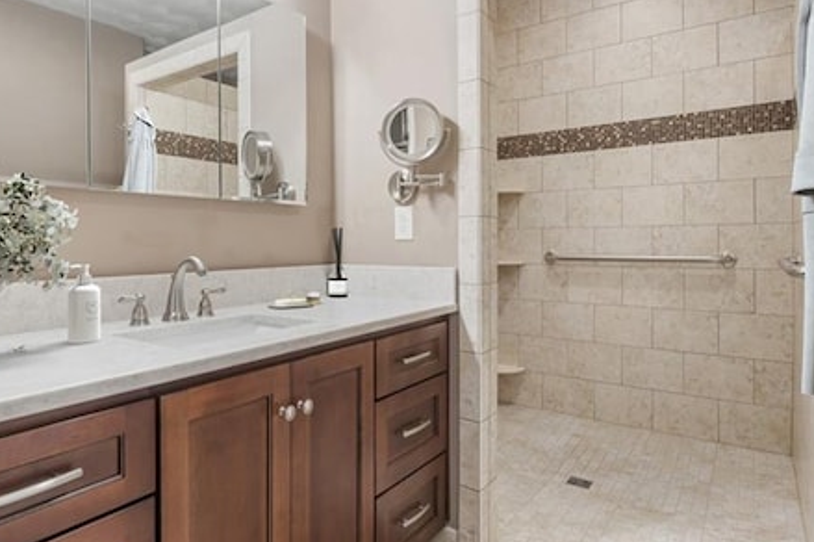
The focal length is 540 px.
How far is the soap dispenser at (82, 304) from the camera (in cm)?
126.4
